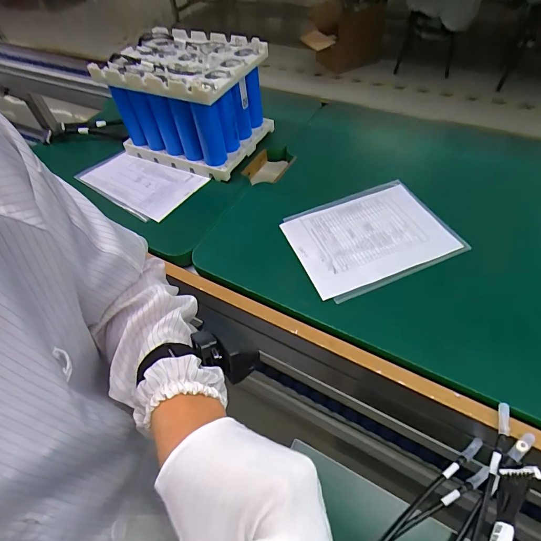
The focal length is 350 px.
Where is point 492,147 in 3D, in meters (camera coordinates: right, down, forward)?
(0.430, -0.238, 0.673)

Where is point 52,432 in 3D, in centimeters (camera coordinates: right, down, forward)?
(-14.4, 10.7, 23.0)

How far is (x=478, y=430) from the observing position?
14.56 inches

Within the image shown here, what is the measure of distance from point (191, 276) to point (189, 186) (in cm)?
19.3

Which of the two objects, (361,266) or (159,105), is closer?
(361,266)

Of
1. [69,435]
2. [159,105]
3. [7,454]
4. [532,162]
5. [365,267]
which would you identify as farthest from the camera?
[532,162]

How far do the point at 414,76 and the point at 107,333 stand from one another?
1.98 meters

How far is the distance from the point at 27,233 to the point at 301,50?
2.29 m

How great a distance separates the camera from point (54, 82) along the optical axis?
39.71 inches

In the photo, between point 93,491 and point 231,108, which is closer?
point 93,491

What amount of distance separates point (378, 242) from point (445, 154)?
0.38 meters

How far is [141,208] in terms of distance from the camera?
56.6 centimetres

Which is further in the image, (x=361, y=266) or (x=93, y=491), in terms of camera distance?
(x=361, y=266)

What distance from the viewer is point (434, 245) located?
46.7cm

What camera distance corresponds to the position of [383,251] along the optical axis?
1.551 feet

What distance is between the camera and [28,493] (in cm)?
22.5

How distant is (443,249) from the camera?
458 mm

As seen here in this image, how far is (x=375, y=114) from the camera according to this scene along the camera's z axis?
0.69m

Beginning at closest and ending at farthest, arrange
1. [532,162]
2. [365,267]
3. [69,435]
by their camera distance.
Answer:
1. [69,435]
2. [365,267]
3. [532,162]

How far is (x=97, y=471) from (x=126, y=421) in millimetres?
42

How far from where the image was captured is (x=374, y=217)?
514 mm

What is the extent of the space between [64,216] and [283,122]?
592 millimetres

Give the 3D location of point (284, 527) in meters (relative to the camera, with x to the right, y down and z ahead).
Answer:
(0.007, 0.125, 0.169)
